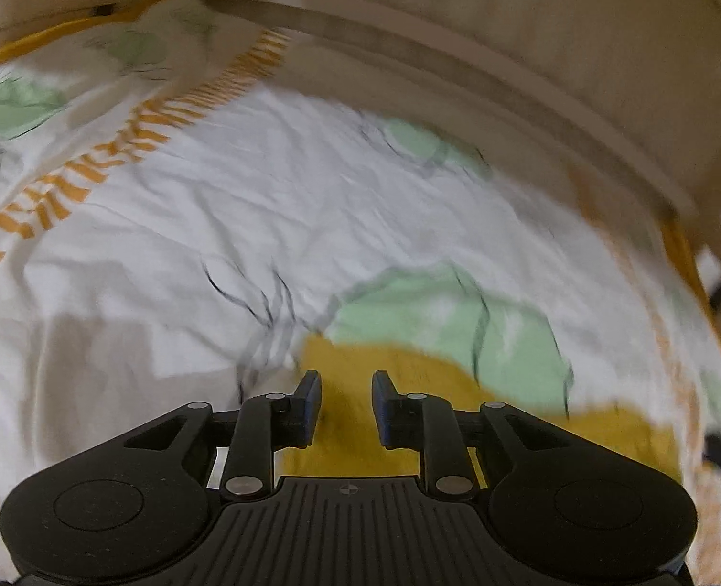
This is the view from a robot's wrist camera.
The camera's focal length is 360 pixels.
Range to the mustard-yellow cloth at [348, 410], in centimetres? about 20.1 cm
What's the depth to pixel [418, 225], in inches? about 15.0 in
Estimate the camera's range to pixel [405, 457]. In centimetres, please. about 18.7 cm
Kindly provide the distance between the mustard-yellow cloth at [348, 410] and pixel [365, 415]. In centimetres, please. about 1.0 cm
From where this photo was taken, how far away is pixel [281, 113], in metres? about 0.478 m
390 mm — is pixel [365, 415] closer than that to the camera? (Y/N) Y
